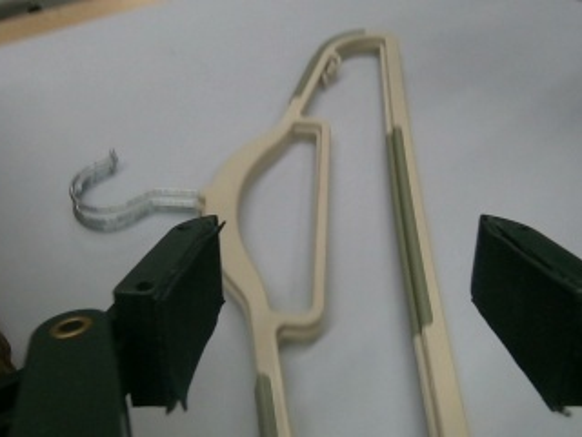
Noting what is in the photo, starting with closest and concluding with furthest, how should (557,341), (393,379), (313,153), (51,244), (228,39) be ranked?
(557,341), (393,379), (51,244), (313,153), (228,39)

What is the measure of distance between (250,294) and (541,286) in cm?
14.9

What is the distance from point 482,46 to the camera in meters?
0.378

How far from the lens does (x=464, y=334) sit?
0.195 meters

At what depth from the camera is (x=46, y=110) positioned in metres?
0.299

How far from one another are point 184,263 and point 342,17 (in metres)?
0.400

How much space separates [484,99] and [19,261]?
35.0 cm

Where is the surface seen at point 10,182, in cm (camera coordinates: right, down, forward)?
(-17.7, -2.2, 25.4)

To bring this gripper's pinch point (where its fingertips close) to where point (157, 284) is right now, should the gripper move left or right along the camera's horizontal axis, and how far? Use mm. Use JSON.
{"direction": "left", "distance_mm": 39}

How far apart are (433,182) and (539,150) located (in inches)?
3.75

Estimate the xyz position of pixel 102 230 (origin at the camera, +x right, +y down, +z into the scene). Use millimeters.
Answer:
(-109, 7, 233)

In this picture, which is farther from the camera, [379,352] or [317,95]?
[317,95]

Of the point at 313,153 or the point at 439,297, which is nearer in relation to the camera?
the point at 439,297

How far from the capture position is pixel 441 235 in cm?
23.3

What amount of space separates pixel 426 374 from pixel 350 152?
0.516 ft

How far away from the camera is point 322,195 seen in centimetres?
24.5

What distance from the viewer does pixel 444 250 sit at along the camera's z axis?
227mm

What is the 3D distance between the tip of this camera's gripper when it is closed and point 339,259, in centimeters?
11.3

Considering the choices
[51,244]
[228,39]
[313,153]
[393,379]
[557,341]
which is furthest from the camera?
[228,39]

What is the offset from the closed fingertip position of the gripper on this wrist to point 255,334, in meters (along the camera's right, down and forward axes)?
(-0.032, 0.049, 0.078)

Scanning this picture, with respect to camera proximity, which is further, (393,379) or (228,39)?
(228,39)

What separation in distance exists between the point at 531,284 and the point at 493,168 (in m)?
0.221

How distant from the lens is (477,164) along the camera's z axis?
0.273m

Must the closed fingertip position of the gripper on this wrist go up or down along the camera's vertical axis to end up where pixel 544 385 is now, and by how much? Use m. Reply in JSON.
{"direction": "down", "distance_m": 0.026}

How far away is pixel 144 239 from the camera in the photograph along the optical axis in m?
0.229

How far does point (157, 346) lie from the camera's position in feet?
0.228

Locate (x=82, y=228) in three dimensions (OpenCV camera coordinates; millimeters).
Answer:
(-121, 6, 233)
